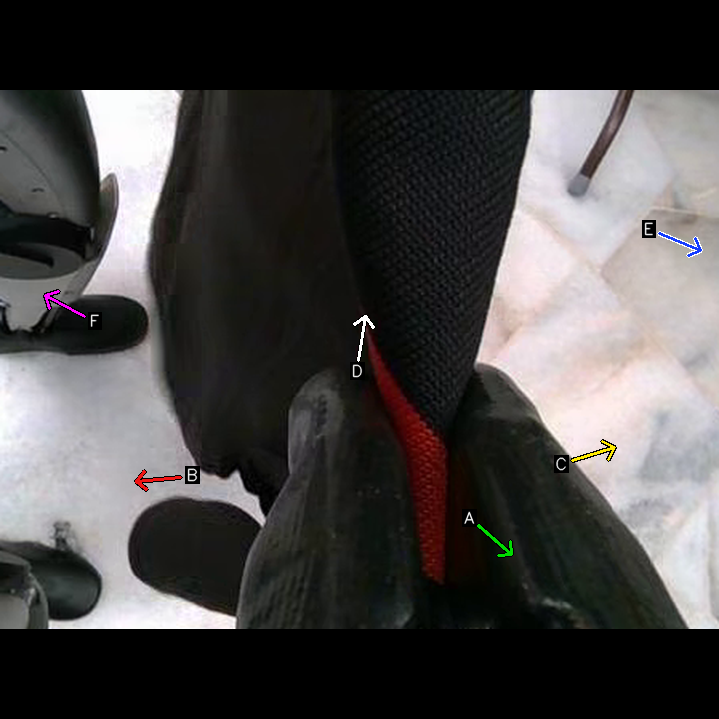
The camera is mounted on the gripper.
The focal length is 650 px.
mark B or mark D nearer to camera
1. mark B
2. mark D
2.
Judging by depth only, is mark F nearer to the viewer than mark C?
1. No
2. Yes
2.
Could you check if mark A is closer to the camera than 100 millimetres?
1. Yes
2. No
1.
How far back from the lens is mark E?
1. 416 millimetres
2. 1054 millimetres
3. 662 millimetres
2.
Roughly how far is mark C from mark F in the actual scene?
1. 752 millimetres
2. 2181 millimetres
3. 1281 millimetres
1.
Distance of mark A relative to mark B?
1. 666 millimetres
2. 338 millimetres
1.
